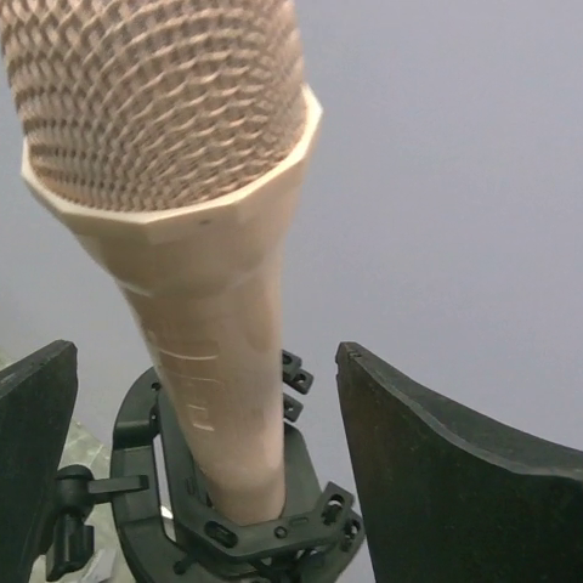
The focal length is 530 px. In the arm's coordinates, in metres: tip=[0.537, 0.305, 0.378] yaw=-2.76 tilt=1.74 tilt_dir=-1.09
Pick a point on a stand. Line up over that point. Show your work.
Stand: pixel (225, 525)
Going straight down, the gripper lands at: (94, 488)
Gap right in the picture ~ 0.035 m
Gap up in the picture ~ -0.021 m
Picture right, in the arm's axes = (cos(yaw), sin(yaw)) = (cos(-2.76), sin(-2.76)) = (-0.928, -0.372)
Picture up, in the arm's axes = (-sin(yaw), cos(yaw)) = (0.372, -0.928)
Move = gap right * picture right + gap up * picture up = 0.035 * (-0.928, -0.372) + (-0.021) * (0.372, -0.928) = (-0.040, 0.006) m
New position = tip + move = (0.537, 0.305) + (-0.040, 0.006) = (0.497, 0.311) m
Distance to move = sqrt((-0.040)**2 + 0.006**2) = 0.040 m
Already lined up (within 0.02 m)? 0.040 >= 0.02, so no
